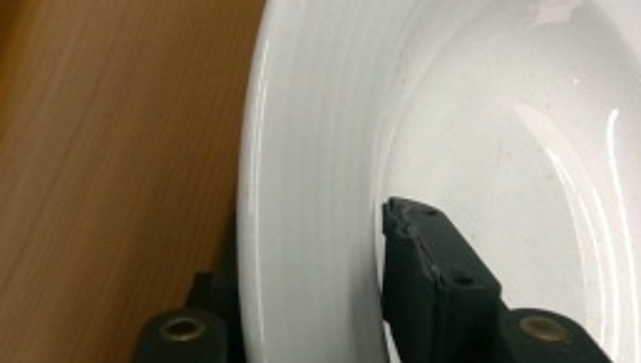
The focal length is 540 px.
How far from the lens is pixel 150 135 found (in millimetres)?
130

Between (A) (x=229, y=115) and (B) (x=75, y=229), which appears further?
(A) (x=229, y=115)

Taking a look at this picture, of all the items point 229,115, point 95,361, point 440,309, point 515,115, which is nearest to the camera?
point 440,309

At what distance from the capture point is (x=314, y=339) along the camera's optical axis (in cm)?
7.4

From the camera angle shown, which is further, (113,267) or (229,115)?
(229,115)

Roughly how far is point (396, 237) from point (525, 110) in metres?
0.102

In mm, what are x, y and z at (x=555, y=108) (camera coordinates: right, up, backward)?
(74, 23, -176)

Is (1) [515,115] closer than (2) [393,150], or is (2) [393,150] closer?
(2) [393,150]

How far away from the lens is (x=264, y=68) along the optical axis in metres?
0.077

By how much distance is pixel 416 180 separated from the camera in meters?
0.139

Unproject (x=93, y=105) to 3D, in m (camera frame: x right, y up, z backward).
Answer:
(-0.054, 0.018, -0.125)

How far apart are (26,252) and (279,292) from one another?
0.230 ft

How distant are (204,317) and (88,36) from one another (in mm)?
88

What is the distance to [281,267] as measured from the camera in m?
0.074

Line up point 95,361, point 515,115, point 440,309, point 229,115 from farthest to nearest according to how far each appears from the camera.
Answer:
1. point 515,115
2. point 229,115
3. point 95,361
4. point 440,309

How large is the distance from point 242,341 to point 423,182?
0.260 feet

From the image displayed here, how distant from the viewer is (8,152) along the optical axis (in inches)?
4.52

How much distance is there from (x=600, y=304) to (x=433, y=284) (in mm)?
130

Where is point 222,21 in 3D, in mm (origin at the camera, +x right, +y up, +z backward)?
(-26, 43, -145)

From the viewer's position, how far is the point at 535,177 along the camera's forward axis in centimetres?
17.1

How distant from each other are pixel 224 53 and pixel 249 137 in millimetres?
76

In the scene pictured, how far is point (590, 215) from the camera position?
0.180 meters

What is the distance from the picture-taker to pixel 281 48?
79 millimetres
